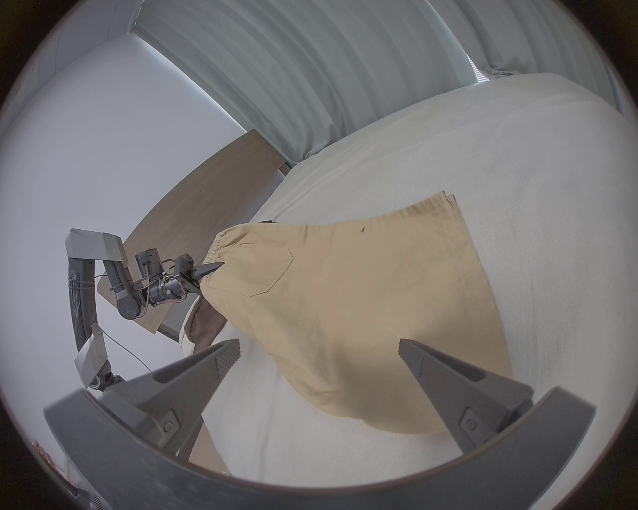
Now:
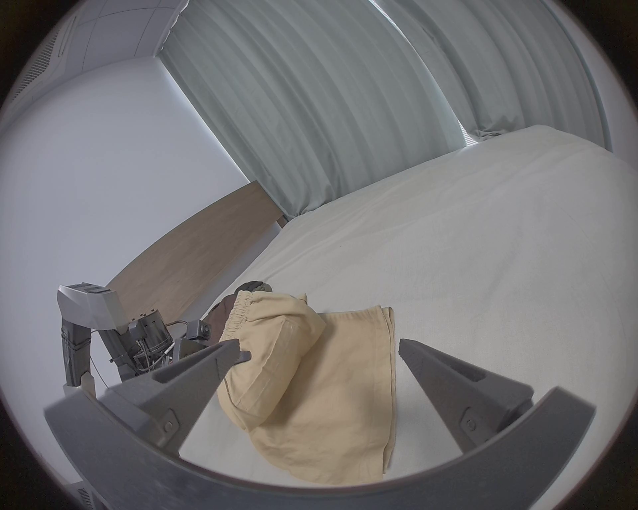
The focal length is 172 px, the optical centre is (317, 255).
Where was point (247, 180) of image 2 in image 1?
[244, 130]
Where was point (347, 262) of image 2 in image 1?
[360, 183]
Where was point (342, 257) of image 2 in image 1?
[355, 180]
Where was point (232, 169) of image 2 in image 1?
[227, 121]
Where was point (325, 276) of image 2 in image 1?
[338, 199]
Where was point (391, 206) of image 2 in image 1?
[402, 132]
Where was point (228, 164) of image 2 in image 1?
[222, 117]
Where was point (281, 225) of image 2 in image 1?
[284, 173]
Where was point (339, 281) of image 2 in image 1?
[354, 200]
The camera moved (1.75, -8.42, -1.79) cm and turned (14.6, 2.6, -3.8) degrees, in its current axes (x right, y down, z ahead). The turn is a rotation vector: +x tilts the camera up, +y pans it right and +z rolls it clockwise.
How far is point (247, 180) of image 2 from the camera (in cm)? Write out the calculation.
Same point in image 1: (244, 130)
Lens distortion: too large to triangulate
Depth ≈ 136.6 cm
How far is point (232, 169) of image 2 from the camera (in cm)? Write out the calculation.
Same point in image 1: (227, 121)
Lens distortion: too large to triangulate
Depth ≈ 127.6 cm
